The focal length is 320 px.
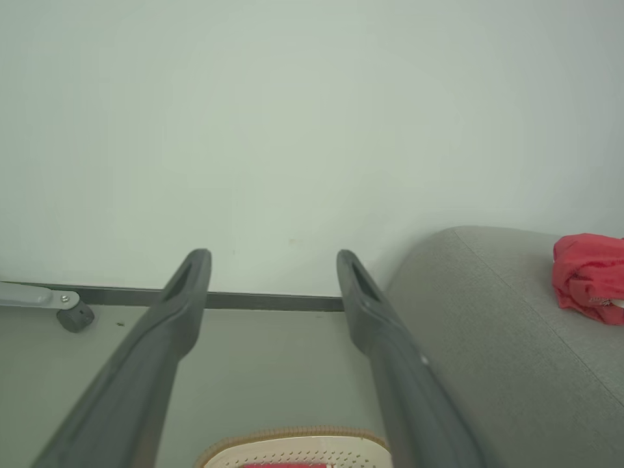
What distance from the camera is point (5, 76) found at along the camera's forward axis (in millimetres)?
364

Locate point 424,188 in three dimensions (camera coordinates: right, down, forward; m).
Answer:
(0.221, -0.090, 0.659)

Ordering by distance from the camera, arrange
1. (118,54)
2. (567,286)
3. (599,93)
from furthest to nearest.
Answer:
(599,93), (567,286), (118,54)

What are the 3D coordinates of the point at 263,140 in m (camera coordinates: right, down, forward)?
(-0.079, -0.153, 0.517)

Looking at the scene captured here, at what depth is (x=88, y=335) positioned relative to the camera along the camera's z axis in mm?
548

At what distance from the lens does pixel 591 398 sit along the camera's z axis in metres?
0.400

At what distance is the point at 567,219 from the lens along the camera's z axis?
81.0 cm

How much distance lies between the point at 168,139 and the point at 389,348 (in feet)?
1.599

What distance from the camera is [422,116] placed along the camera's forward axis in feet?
1.869

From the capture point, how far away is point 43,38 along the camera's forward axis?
0.358 m

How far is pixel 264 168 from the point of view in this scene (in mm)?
546

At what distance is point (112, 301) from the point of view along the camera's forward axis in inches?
24.13

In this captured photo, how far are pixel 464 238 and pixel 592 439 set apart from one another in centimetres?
35.3

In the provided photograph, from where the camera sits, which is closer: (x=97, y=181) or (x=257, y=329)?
(x=97, y=181)

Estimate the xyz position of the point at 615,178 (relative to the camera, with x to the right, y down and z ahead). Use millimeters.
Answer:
(679, -124, 767)

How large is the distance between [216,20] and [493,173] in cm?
57.9

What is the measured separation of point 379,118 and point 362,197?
14.8 centimetres

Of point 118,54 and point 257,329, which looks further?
point 257,329

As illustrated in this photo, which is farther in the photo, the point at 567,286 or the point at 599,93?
the point at 599,93

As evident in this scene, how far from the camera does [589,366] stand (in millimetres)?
421

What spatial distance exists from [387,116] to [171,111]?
347 millimetres

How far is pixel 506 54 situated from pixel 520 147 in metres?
0.189

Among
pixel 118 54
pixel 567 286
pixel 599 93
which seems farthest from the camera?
pixel 599 93
